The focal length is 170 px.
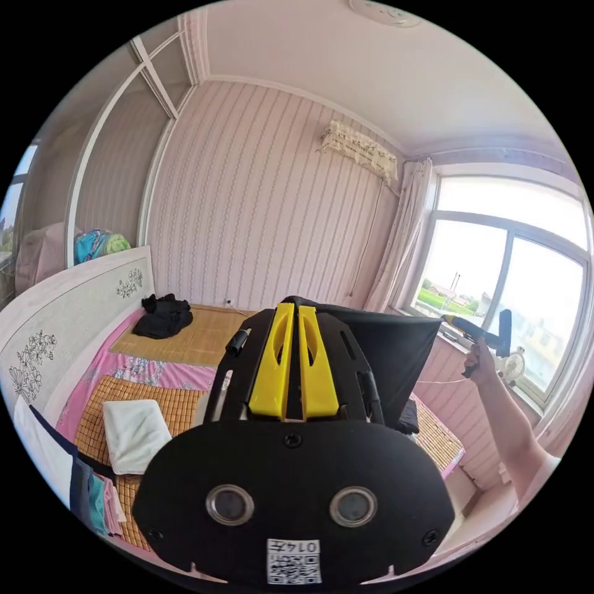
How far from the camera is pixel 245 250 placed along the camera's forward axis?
208.9cm

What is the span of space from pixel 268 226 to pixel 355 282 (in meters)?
1.66

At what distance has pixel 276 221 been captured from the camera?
2.03 metres

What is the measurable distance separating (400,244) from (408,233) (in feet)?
0.70

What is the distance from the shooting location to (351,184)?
6.685 ft

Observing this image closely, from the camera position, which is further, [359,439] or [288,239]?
[288,239]

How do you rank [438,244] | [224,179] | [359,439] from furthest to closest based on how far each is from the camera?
[438,244], [224,179], [359,439]

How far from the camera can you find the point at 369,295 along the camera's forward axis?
297.0cm

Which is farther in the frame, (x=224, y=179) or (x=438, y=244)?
(x=438, y=244)

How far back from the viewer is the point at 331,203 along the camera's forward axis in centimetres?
211.0

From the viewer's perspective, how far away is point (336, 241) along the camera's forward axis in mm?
2387

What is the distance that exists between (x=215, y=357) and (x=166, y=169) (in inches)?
87.14

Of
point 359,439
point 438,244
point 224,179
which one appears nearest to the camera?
point 359,439

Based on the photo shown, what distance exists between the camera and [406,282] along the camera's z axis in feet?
8.34

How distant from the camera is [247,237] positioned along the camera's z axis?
2020 millimetres

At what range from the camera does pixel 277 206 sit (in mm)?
1946

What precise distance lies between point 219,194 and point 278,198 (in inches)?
27.90

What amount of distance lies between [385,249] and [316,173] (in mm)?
1648

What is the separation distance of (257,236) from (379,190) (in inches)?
77.12

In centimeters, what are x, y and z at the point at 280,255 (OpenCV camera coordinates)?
(-24.8, -60.7, 225.4)

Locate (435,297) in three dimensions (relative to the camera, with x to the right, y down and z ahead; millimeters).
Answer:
(2136, -60, 2244)

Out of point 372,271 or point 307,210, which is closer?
point 307,210

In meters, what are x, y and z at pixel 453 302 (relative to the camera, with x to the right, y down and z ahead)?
(2.264, 0.017, 1.951)
